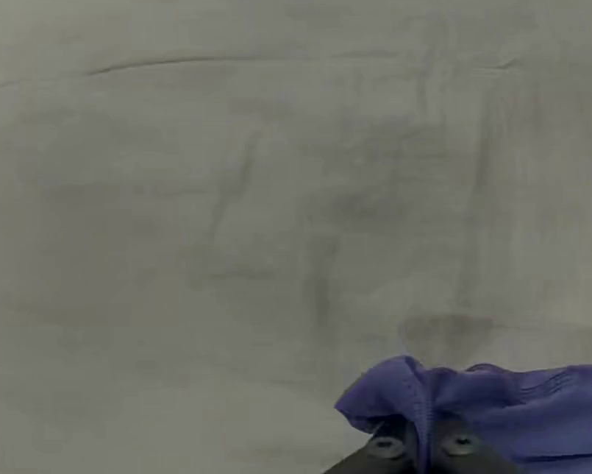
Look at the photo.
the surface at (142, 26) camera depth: 30.5 centimetres.
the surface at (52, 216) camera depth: 23.6 centimetres.
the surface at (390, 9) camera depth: 26.3 centimetres.
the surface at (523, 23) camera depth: 23.9 centimetres.
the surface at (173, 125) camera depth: 24.6 centimetres.
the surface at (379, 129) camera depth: 21.7 centimetres.
